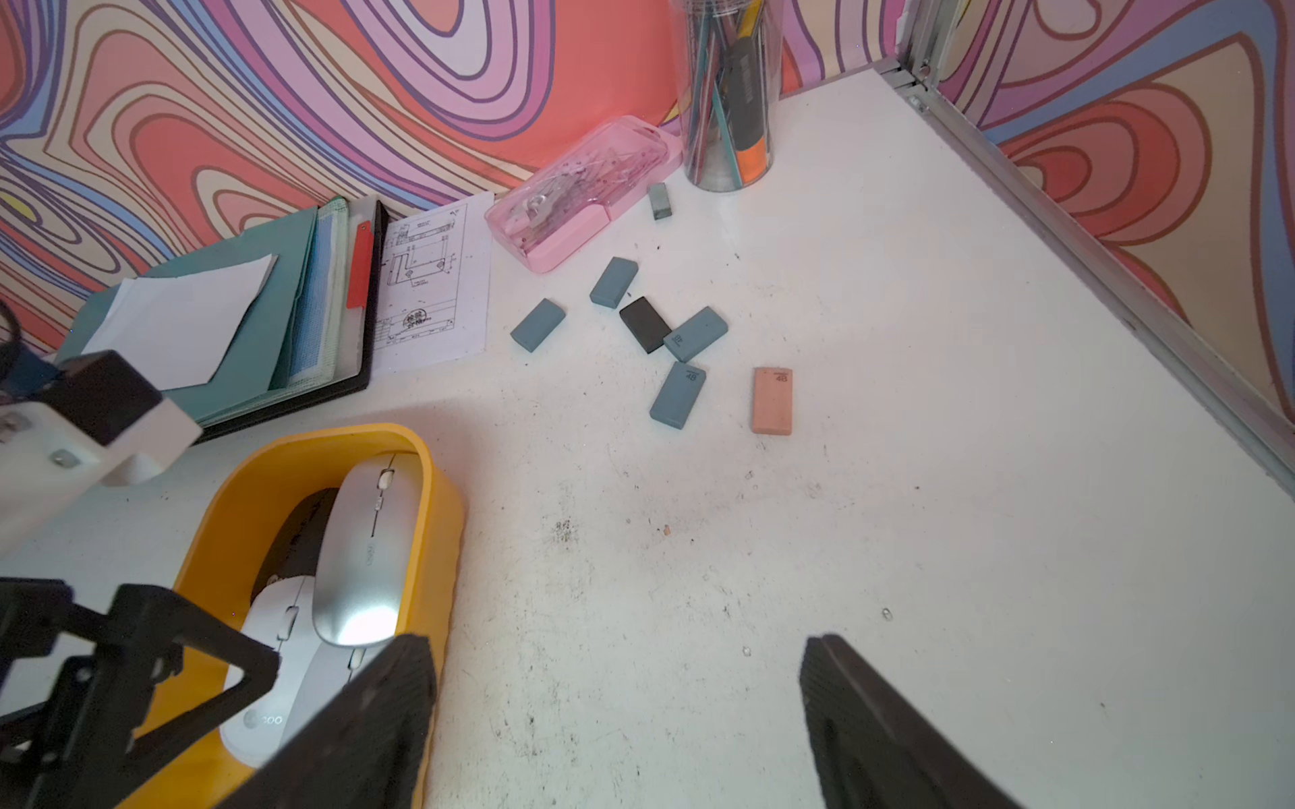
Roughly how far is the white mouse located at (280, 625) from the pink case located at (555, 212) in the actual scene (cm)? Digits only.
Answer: 37.9
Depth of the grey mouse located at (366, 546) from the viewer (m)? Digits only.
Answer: 0.268
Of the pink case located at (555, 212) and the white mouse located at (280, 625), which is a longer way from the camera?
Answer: pink case
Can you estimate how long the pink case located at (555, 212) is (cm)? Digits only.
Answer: 20.0
